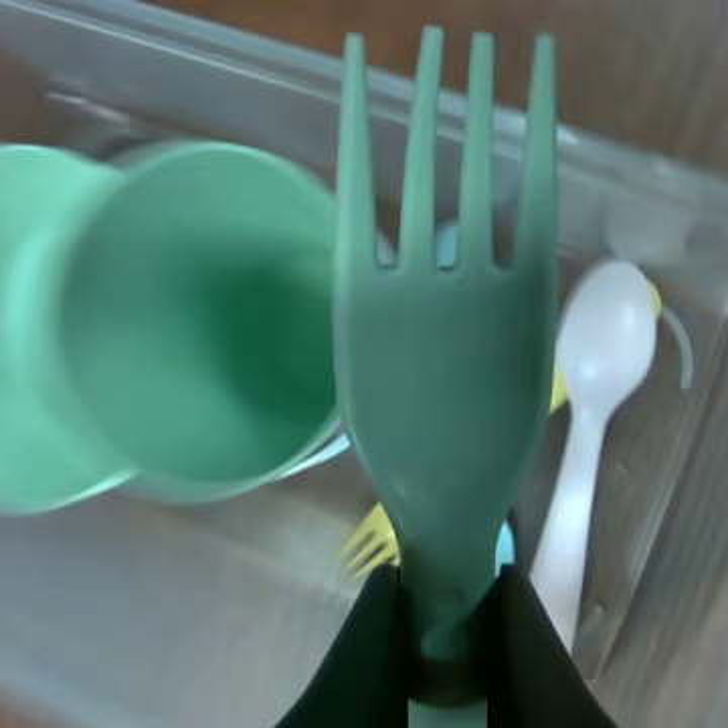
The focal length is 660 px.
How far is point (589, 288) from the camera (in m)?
0.236
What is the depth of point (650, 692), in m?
0.250
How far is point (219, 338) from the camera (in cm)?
17.4
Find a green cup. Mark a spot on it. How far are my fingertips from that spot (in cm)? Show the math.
Where the fingertips would meet: pixel (447, 598), depth ≈ 9.5 cm
Green cup: pixel (96, 326), depth ≈ 15.3 cm
Forward = object depth − fingertip depth = 15.3 − 9.5 = 5.8 cm
Right of the fingertips ≈ -8.3 cm
Down from the fingertips ≈ -4.3 cm
Distance = √(forward² + right² + down²) = √(5.8² + (-8.3)² + (-4.3)²) = 11.0 cm
